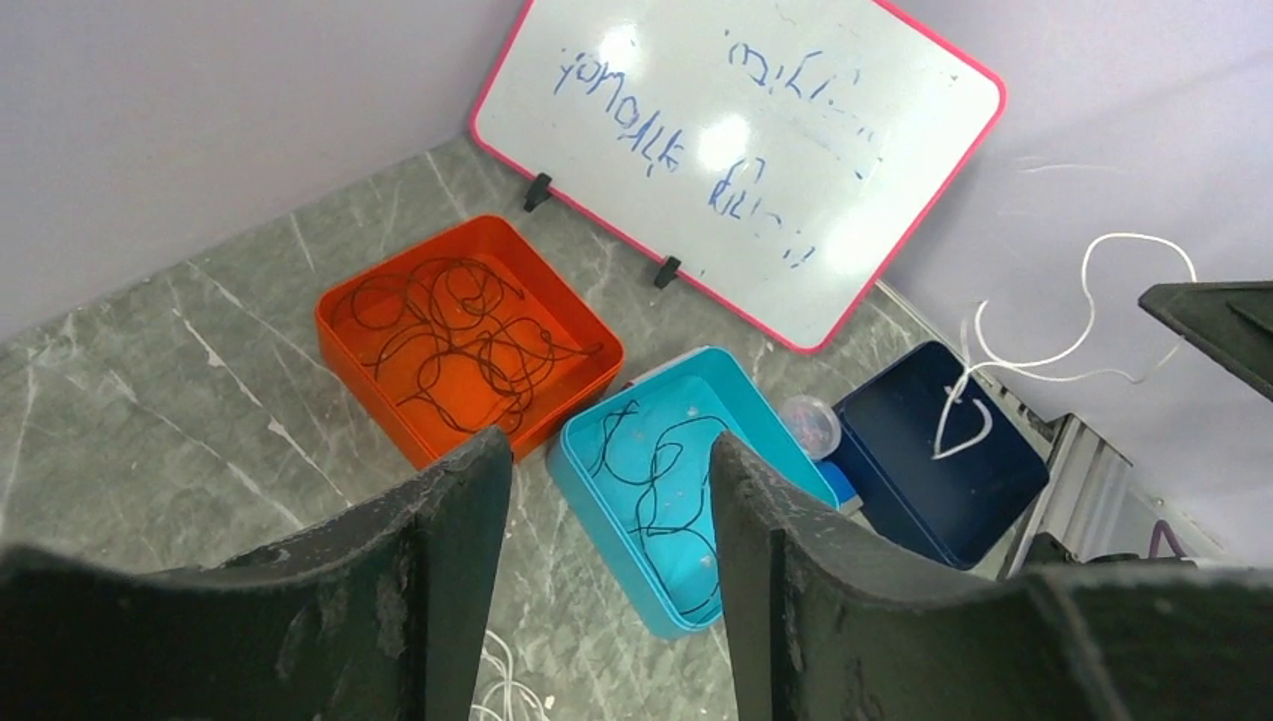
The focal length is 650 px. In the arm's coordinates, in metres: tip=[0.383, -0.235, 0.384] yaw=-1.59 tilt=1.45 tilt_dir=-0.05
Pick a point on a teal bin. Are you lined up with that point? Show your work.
Teal bin: at (629, 451)
Where the gripper would land if lowered vertically: (461, 656)
Error right in the image ≈ 0.119 m
Error up in the image ≈ 0.172 m
Image right, in the arm's axes = (cos(yaw), sin(yaw)) = (cos(-1.59), sin(-1.59)) = (-0.019, -1.000)
Image up, in the arm's axes = (-sin(yaw), cos(yaw)) = (1.000, -0.019)
Move = error right × image right + error up × image up = 0.119 × (-0.019, -1.000) + 0.172 × (1.000, -0.019) = (0.170, -0.122) m
New position = tip + move = (0.383, -0.235) + (0.170, -0.122) = (0.553, -0.357) m
Distance to move = √(0.170² + (-0.122)²) = 0.209 m
Lined up (within 0.02 m)? 0.209 ≥ 0.02, so no
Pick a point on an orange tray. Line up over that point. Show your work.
Orange tray: at (466, 344)
Where the gripper would land if lowered vertically: (461, 656)
Error right in the image ≈ -0.034 m
Error up in the image ≈ 0.245 m
Image right, in the arm's axes = (cos(yaw), sin(yaw)) = (cos(-1.59), sin(-1.59)) = (-0.019, -1.000)
Image up, in the arm's axes = (-sin(yaw), cos(yaw)) = (1.000, -0.019)
Move = error right × image right + error up × image up = -0.034 × (-0.019, -1.000) + 0.245 × (1.000, -0.019) = (0.246, 0.029) m
New position = tip + move = (0.383, -0.235) + (0.246, 0.029) = (0.629, -0.206) m
Distance to move = √(0.246² + 0.029²) = 0.248 m
Already lined up (within 0.02 m)? 0.248 ≥ 0.02, so no
